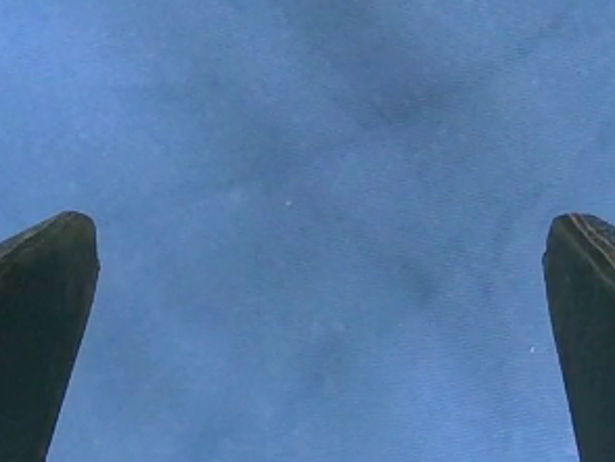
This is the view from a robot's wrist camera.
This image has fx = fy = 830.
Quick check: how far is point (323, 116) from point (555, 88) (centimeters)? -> My estimate is 7 cm.
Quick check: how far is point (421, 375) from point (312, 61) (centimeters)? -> My estimate is 10 cm.
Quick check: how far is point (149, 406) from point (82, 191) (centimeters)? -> My estimate is 7 cm.
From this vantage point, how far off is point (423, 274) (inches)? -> I'd estimate 10 in.
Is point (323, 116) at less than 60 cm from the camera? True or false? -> True
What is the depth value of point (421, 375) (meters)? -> Roughly 0.25 m from the viewpoint.
